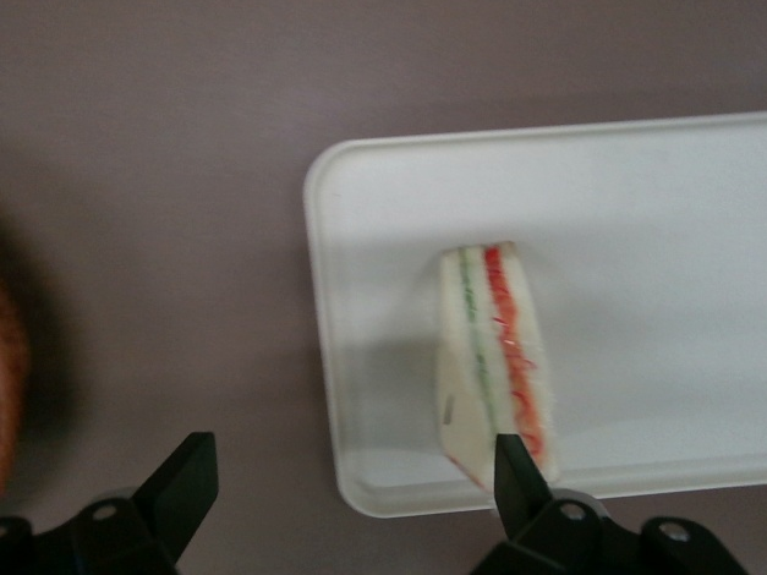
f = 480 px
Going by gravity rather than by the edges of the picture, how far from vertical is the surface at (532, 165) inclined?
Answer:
90°
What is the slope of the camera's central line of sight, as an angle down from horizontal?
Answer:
77°
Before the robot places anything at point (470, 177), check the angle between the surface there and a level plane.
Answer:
0°
